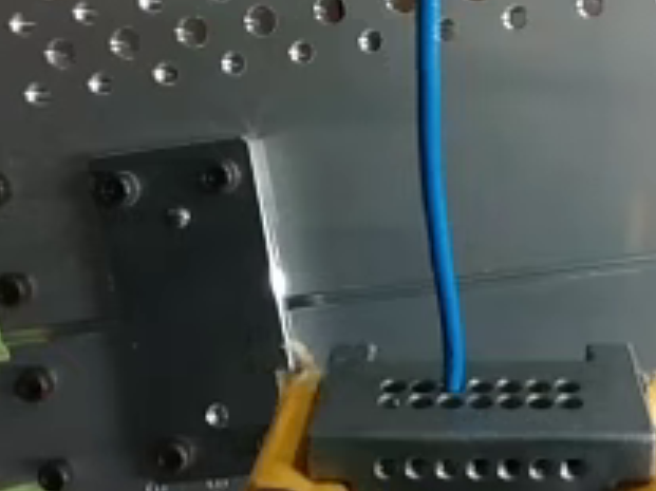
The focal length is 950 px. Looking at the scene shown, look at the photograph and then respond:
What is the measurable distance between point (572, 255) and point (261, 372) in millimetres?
97

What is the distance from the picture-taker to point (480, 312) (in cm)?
26.8

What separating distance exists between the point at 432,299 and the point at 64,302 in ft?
0.368

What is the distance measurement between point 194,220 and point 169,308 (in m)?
0.028

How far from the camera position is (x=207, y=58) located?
27.7 cm

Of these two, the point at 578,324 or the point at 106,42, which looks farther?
the point at 106,42

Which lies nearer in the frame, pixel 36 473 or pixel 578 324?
pixel 578 324

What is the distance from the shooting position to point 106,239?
0.954 feet

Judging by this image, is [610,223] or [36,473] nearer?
[610,223]

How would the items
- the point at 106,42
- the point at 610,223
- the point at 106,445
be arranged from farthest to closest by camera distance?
the point at 106,445 → the point at 106,42 → the point at 610,223

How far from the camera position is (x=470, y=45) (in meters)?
0.257

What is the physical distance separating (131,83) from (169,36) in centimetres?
1.8

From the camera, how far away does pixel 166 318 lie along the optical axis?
11.43 inches

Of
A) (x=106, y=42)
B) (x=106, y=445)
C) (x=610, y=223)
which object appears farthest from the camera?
(x=106, y=445)

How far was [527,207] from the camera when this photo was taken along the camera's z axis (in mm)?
260

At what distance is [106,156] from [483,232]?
0.110 m

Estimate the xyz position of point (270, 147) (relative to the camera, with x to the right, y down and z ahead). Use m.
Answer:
(-0.016, -0.028, 0.277)

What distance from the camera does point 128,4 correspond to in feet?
0.921

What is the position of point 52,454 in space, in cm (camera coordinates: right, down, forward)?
(-8.5, 6.5, 31.2)

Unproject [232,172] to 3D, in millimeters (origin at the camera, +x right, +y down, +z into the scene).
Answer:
(-26, -20, 273)

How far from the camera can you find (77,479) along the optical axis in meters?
0.311

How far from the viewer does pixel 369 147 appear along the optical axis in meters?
0.269

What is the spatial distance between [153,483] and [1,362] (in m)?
0.060
